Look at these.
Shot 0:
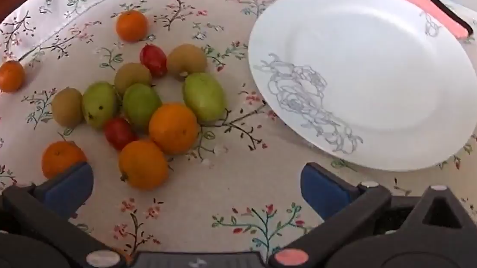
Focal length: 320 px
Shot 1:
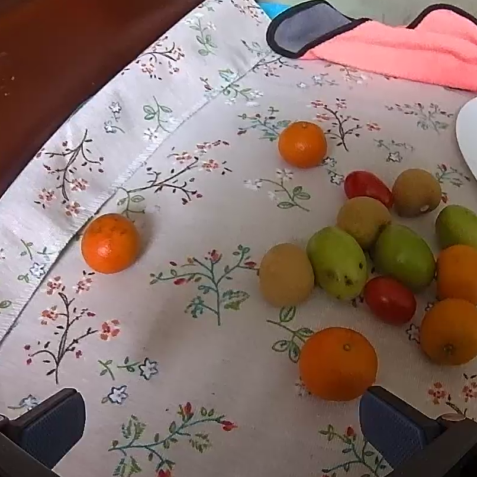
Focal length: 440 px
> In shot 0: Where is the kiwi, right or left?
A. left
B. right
A.
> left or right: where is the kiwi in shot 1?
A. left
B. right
B.
